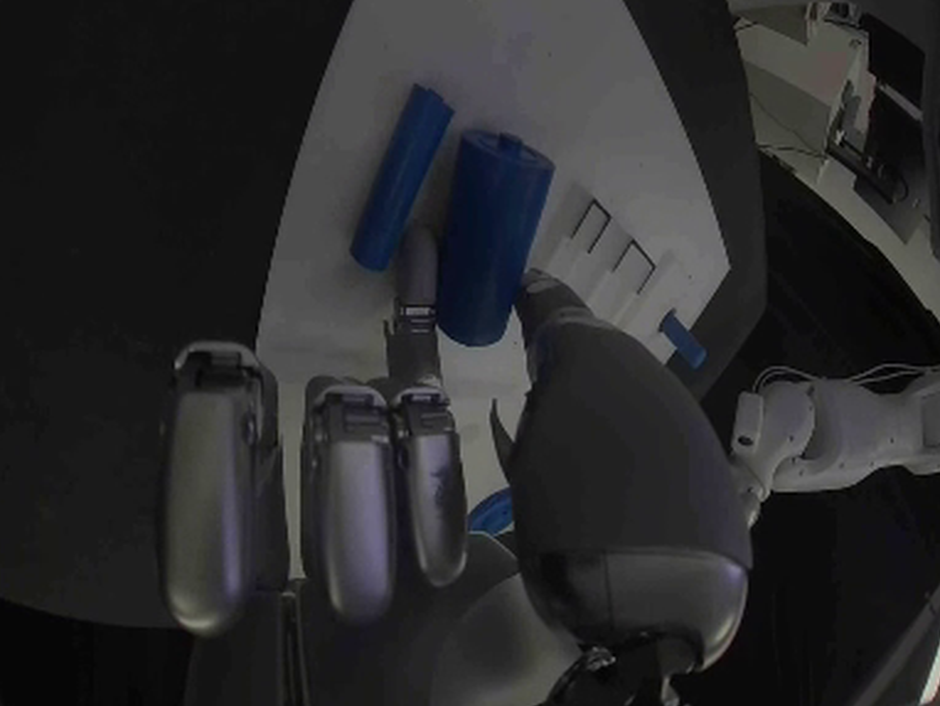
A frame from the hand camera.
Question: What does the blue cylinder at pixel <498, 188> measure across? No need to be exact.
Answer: 3 cm.

